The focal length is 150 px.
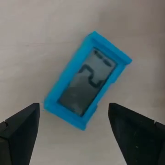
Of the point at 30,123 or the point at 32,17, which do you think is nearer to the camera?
the point at 30,123

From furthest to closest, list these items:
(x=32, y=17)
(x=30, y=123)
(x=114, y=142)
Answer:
(x=114, y=142) > (x=32, y=17) > (x=30, y=123)

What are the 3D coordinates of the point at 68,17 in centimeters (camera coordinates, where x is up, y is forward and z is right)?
(4.9, 11.1, -1.1)

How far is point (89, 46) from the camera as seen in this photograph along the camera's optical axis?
0.109 m

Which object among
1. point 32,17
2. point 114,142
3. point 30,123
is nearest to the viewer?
point 30,123

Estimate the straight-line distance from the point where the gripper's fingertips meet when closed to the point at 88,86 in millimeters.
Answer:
20

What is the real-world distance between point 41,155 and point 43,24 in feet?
0.348

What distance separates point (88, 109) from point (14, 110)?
0.191 ft

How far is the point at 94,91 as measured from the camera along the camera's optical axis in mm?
117

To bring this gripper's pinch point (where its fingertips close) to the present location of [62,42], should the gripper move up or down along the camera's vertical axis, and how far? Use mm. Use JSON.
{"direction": "up", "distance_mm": 50}

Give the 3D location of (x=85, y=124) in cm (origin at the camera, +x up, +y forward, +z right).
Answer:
(-3.2, 11.4, 0.2)

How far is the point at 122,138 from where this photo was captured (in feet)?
0.299

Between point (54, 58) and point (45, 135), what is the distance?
6.3 cm

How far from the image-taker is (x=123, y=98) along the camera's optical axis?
13.1 centimetres

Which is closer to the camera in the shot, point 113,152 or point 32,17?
point 32,17

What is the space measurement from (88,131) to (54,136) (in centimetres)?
2.8

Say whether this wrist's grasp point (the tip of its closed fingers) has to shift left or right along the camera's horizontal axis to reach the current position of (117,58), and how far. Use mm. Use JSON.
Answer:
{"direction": "right", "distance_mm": 32}

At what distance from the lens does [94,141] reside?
13.0cm

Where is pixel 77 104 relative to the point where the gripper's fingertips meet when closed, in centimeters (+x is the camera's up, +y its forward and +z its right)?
(0.2, 0.5, 0.2)

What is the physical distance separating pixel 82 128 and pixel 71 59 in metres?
0.053

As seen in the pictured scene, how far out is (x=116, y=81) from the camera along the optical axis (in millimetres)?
127

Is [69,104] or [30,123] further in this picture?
[69,104]

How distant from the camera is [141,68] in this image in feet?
0.428

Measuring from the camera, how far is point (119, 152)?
0.137 metres

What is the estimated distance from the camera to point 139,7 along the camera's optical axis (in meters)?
0.123

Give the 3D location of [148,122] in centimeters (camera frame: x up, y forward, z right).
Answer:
(-2.0, 7.9, 3.2)
